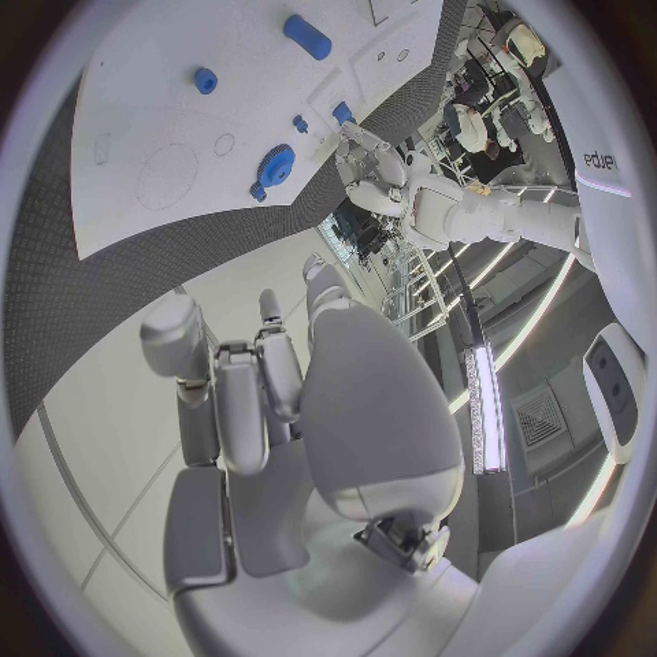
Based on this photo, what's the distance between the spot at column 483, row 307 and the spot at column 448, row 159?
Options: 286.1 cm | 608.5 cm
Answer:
286.1 cm
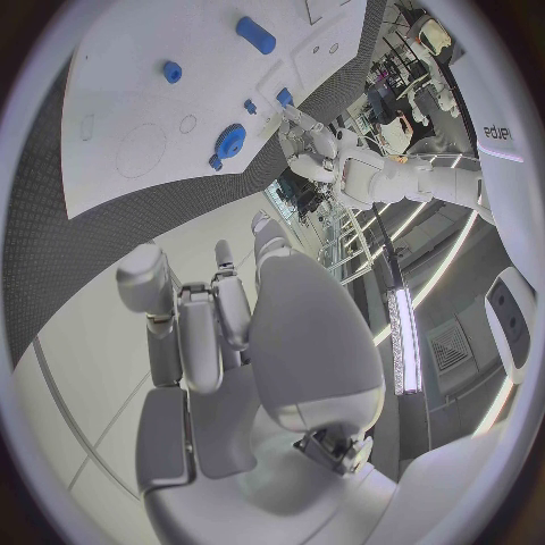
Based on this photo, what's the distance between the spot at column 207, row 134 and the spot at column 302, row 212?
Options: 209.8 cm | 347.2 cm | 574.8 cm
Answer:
209.8 cm
